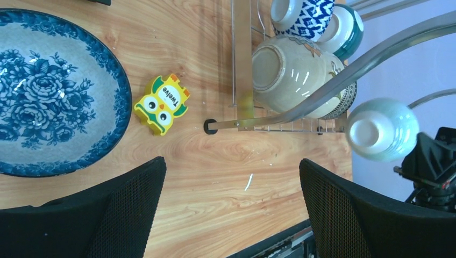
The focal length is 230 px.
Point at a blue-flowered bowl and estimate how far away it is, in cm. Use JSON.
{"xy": [54, 96], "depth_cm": 20.5}
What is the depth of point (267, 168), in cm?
44.6
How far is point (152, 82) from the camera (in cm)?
26.7
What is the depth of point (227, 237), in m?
0.362
